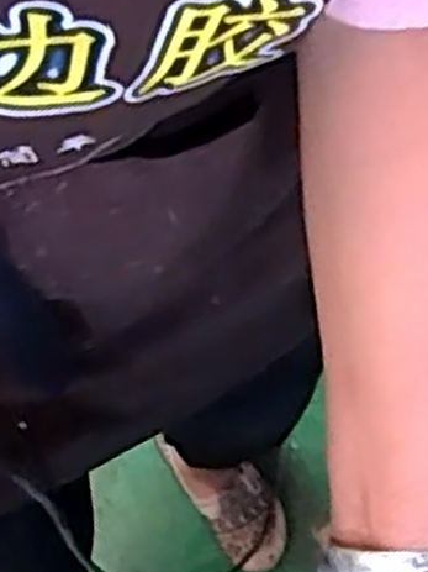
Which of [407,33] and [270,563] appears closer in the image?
[407,33]

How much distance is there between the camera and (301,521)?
4.022ft

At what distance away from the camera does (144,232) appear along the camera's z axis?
1.412 feet

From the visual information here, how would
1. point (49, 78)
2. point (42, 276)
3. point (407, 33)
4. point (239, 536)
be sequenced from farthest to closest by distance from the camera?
point (239, 536), point (42, 276), point (407, 33), point (49, 78)

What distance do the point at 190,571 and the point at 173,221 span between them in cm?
85.1

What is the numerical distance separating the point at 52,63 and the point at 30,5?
20mm

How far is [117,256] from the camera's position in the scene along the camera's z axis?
1.453 ft

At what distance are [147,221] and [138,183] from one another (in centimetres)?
2.5

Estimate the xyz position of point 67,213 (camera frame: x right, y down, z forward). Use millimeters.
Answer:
(-60, -29, 413)

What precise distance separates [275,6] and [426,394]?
0.592ft

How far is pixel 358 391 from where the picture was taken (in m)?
0.365

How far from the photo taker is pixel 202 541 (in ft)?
3.983

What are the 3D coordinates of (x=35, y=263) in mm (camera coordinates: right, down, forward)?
(-77, -9, 433)

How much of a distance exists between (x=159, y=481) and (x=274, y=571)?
0.618 feet

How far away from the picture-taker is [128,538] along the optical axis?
119.1cm

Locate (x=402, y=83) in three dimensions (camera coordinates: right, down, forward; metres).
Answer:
(0.059, -0.062, 0.320)

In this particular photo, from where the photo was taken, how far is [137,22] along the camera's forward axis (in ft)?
0.678

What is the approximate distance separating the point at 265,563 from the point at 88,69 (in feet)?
3.414

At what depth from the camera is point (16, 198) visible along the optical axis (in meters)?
0.404

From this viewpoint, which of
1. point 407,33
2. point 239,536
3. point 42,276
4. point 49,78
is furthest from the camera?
point 239,536

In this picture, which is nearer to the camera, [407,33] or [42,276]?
[407,33]

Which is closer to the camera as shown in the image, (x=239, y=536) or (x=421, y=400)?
(x=421, y=400)

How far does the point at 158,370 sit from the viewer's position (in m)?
0.604
